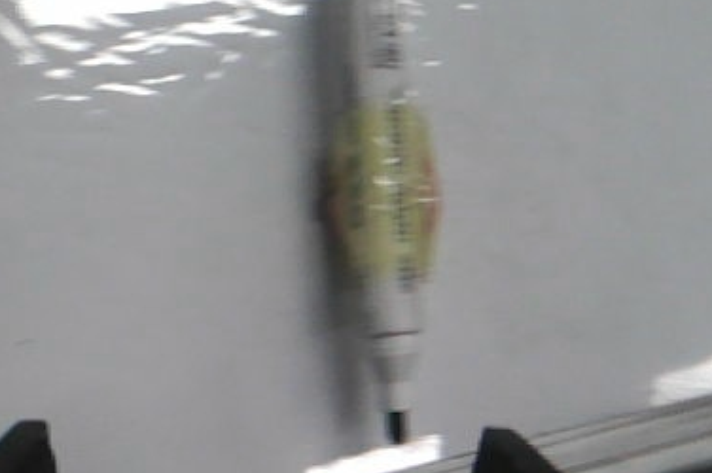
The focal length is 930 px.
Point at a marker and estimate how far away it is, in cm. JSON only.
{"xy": [383, 167], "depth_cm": 23.6}
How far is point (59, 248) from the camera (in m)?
0.233
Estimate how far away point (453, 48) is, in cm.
26.5
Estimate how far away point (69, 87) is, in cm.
24.1
